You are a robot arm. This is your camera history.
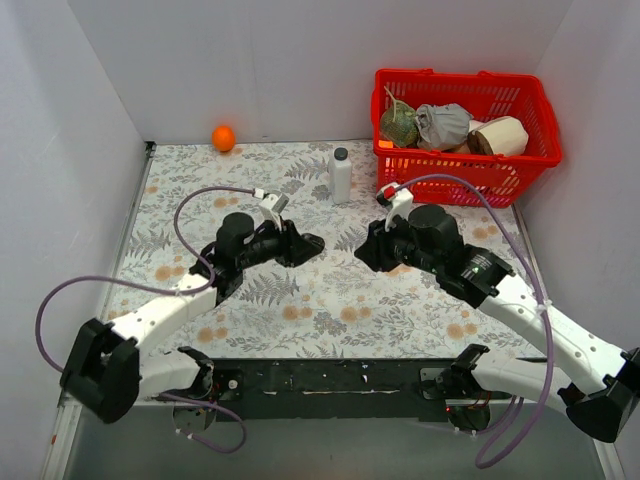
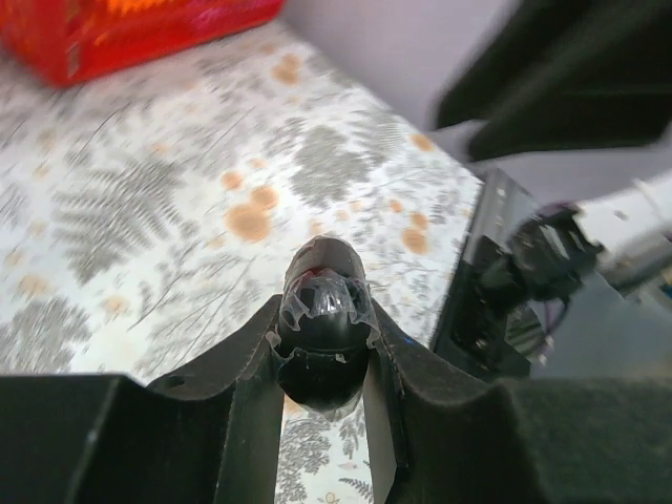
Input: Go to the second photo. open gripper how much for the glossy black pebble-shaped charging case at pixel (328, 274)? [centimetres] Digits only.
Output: 2.6
